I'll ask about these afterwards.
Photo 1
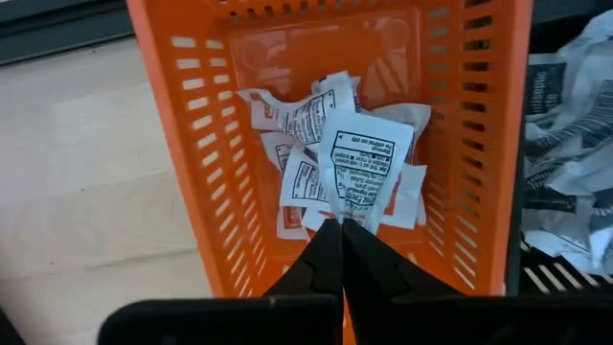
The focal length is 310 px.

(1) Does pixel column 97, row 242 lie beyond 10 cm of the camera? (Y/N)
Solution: Y
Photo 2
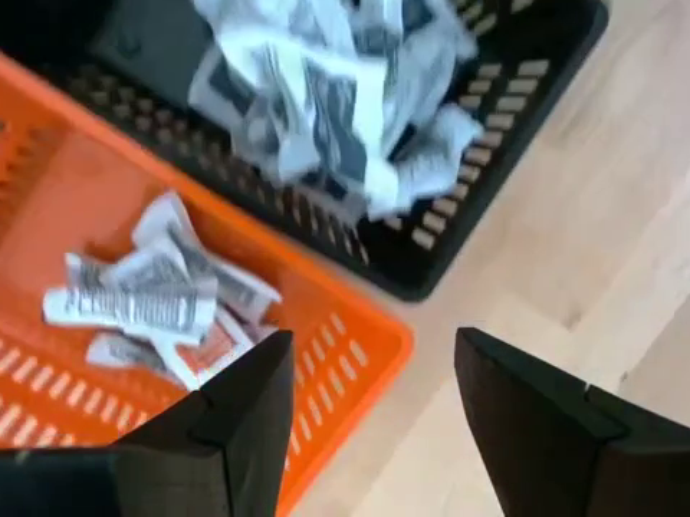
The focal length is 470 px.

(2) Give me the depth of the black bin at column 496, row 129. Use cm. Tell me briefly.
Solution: Maybe 15.8 cm.
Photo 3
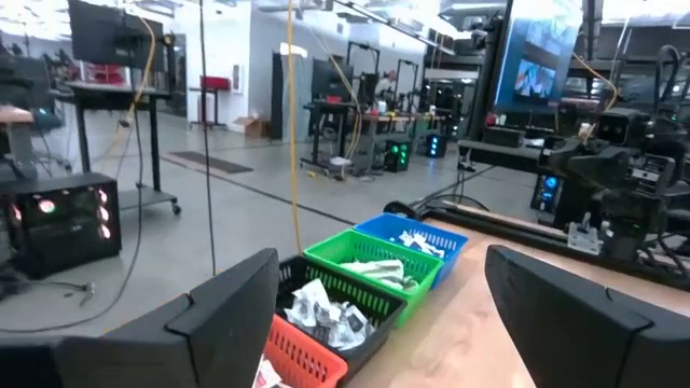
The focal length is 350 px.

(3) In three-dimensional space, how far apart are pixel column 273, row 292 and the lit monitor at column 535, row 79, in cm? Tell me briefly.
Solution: 142.6 cm or so.
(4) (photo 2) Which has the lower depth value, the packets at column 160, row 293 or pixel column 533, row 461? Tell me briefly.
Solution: Pixel column 533, row 461, I think.
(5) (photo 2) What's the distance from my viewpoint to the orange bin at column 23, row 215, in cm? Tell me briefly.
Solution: About 16.9 cm from the camera.
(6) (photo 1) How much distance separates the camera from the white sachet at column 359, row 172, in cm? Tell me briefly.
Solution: Roughly 12.6 cm.
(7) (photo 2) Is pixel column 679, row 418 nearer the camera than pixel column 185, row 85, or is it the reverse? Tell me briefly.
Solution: Pixel column 185, row 85, it seems.
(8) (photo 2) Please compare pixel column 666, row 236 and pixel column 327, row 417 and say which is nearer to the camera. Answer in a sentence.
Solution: That would be pixel column 327, row 417.
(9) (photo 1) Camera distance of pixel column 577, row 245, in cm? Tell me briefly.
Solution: 12.8 cm or so.
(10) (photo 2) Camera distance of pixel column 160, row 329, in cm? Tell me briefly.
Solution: 17.0 cm.
